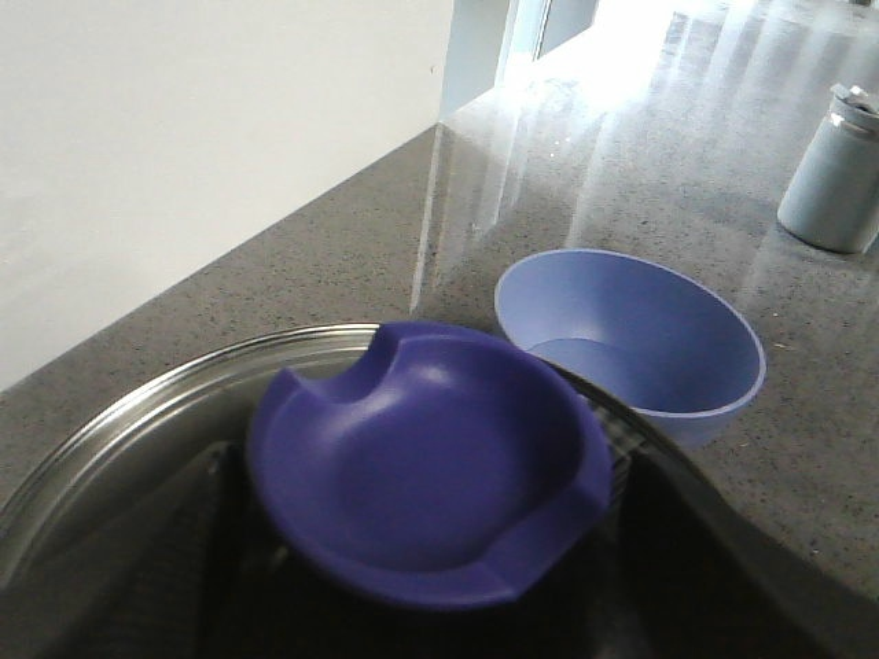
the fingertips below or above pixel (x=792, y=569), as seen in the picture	above
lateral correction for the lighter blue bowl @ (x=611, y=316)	right
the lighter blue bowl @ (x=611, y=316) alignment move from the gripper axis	right: 12 centimeters, then down: 9 centimeters
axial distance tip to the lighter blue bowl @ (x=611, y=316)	32 centimeters
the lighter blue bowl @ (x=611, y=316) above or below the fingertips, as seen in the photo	above
